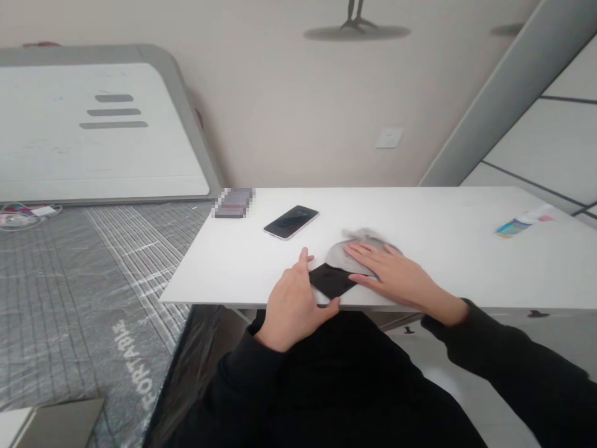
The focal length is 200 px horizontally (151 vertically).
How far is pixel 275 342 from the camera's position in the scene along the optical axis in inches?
9.62

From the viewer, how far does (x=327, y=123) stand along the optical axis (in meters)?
0.919

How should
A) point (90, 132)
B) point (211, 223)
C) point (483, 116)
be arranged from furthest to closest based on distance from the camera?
1. point (483, 116)
2. point (90, 132)
3. point (211, 223)

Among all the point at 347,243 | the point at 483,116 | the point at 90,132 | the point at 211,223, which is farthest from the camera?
the point at 483,116

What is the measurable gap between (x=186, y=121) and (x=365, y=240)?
708mm

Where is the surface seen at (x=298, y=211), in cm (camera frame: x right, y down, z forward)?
(0.0, -4.2, 50.2)

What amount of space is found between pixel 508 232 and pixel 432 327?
329mm

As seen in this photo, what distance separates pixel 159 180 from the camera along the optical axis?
2.517ft

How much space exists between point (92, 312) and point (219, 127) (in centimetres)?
90.0

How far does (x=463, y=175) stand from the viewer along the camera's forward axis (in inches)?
33.55

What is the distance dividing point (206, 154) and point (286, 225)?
0.519 metres

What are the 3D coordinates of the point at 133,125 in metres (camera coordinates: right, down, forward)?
(-0.518, -0.410, 0.604)

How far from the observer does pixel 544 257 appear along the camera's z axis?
486mm

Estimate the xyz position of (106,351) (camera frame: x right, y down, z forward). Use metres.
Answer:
(-0.408, 0.361, 0.393)

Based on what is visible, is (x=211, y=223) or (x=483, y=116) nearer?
(x=211, y=223)

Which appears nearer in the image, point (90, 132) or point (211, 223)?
point (211, 223)

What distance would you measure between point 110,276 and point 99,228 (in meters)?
0.336

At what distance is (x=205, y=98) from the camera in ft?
2.399

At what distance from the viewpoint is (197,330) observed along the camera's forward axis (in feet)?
1.561

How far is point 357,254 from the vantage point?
1.243 feet

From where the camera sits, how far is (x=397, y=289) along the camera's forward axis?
0.303m

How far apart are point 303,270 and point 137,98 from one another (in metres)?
0.782

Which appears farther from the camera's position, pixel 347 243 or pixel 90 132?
pixel 90 132
